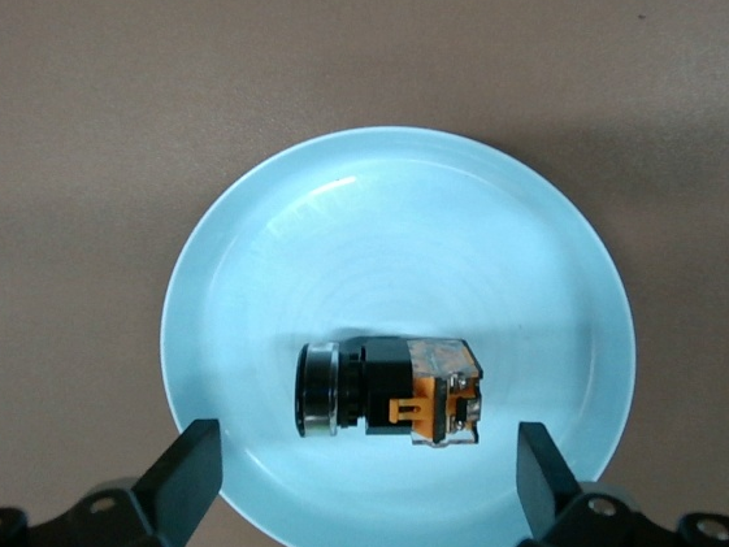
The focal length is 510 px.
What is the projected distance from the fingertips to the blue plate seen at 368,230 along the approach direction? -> approx. 4.2cm
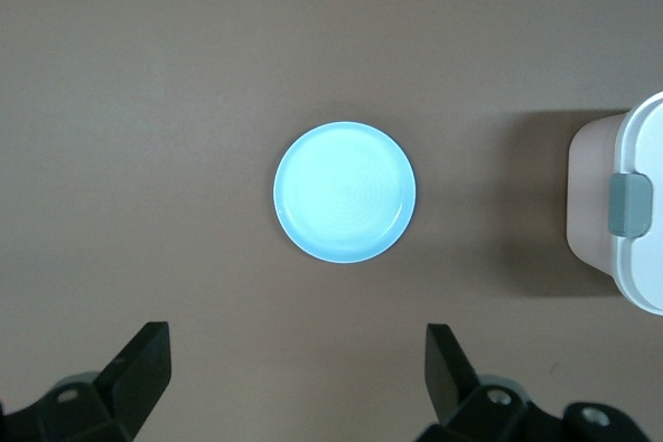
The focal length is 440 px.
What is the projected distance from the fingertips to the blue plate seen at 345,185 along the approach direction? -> approx. 42.0cm
